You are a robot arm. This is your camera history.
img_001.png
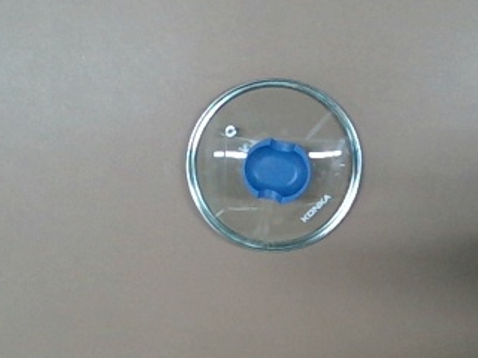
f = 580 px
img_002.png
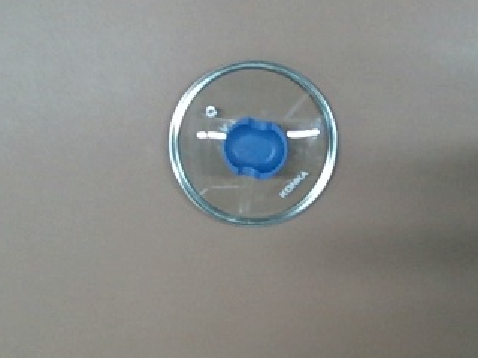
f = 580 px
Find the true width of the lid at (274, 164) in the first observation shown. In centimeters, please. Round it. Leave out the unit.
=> 17
